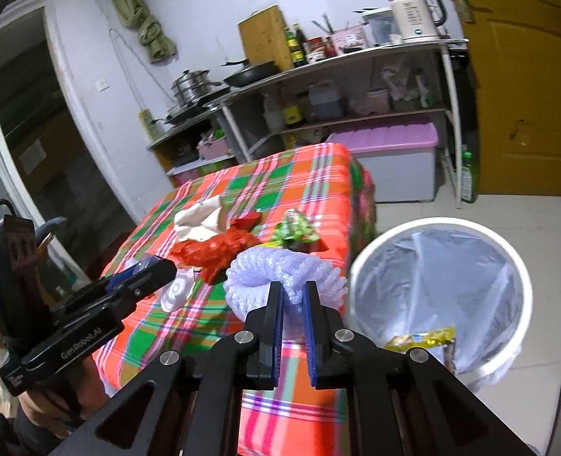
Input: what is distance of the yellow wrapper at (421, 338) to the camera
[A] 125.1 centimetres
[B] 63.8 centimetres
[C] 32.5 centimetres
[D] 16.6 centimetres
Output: C
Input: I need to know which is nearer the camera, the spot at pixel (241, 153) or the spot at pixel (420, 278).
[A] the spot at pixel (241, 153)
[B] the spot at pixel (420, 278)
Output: B
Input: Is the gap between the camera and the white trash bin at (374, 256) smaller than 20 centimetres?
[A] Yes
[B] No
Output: B
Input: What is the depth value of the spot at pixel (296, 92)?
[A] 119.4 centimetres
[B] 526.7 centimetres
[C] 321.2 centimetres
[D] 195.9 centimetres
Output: A
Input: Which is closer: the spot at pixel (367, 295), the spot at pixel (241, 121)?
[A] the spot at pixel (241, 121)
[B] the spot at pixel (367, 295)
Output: B
